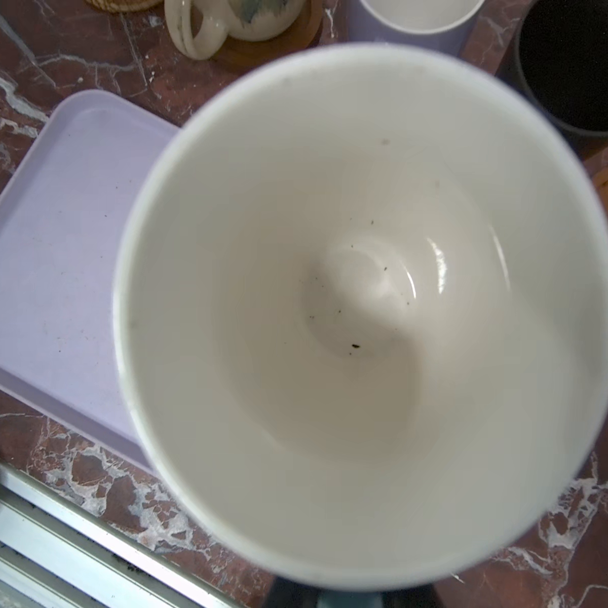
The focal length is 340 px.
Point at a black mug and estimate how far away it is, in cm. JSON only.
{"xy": [586, 62], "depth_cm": 22.7}
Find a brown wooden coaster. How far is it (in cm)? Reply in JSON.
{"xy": [241, 55], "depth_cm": 28.6}
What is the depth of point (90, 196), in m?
0.275
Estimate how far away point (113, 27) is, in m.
0.298
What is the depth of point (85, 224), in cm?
27.2
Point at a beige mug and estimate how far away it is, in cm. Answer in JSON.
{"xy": [248, 20], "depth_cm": 24.9}
